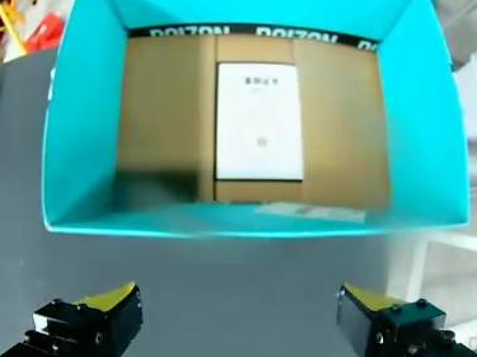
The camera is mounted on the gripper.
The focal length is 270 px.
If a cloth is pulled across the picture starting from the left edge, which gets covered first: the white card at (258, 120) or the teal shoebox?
the teal shoebox
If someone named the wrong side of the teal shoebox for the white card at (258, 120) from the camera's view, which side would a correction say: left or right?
right
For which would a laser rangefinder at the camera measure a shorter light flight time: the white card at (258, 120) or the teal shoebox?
the teal shoebox
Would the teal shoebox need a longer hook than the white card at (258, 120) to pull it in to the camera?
no
